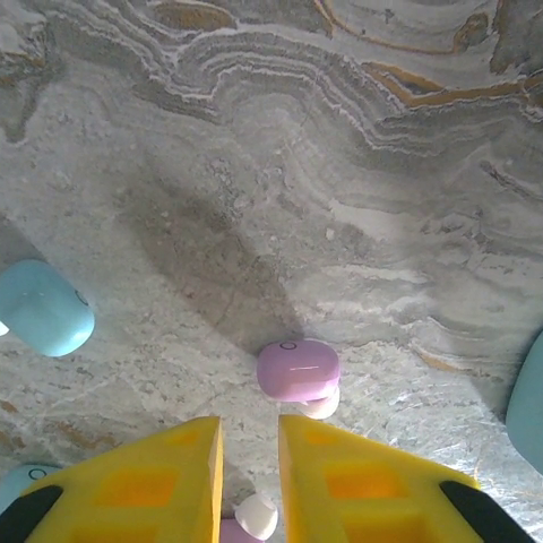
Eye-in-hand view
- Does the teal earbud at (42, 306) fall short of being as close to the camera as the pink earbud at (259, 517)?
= no
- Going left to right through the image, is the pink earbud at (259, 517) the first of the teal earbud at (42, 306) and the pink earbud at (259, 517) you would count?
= no
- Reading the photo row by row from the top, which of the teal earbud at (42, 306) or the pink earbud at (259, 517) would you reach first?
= the teal earbud
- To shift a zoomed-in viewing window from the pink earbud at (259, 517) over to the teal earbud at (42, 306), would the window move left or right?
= left
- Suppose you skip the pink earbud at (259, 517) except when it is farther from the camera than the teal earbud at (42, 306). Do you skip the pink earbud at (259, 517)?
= no
